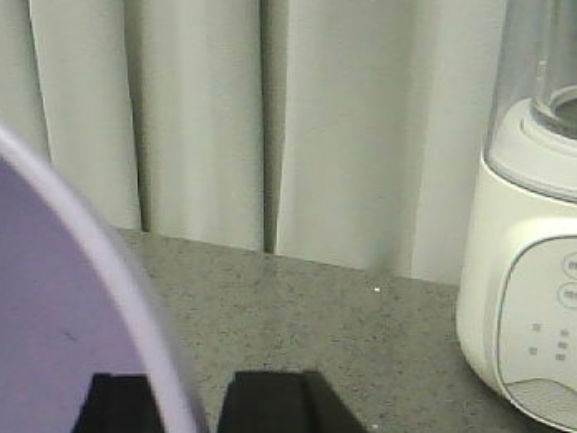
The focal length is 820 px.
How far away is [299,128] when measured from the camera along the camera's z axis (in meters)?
0.701

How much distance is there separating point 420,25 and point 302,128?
0.409 ft

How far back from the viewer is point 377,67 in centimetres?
67.4

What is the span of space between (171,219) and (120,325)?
683 millimetres

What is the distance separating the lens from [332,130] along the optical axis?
69.7cm

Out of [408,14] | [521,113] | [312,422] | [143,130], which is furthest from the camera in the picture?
[143,130]

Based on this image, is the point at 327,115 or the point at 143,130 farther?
the point at 143,130

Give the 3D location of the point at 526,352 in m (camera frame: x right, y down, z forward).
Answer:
(0.140, 0.081, 0.508)

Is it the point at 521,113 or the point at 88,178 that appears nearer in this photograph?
the point at 521,113

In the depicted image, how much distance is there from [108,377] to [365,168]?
2.005 feet

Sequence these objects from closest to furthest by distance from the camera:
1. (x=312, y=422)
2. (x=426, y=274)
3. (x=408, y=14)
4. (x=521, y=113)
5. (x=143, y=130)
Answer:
(x=312, y=422) → (x=521, y=113) → (x=408, y=14) → (x=426, y=274) → (x=143, y=130)

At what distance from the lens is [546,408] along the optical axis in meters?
0.517

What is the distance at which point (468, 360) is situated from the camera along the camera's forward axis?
1.870ft

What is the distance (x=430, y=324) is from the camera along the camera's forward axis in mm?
662

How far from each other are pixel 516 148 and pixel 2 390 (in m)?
0.428

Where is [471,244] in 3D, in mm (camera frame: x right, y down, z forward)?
(117, 18, 547)

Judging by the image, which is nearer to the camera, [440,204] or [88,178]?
[440,204]

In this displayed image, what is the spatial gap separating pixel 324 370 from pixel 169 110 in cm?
29.9

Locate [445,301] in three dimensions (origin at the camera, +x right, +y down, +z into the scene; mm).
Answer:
(128, 70, 695)

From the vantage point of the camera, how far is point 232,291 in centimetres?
70.7

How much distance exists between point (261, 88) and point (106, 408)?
634mm

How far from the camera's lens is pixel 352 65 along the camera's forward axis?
26.54 inches

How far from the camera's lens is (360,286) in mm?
714
